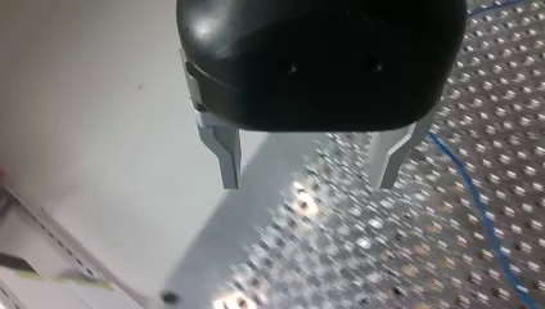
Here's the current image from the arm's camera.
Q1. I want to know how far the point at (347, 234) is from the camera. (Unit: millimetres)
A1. 334 mm

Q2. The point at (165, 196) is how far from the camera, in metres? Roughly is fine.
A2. 0.40 m

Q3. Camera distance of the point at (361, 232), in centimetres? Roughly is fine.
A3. 33 cm

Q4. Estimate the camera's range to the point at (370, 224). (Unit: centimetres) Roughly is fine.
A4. 33 cm

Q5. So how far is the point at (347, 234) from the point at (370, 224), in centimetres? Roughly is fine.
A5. 2 cm

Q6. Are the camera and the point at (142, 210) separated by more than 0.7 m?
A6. No

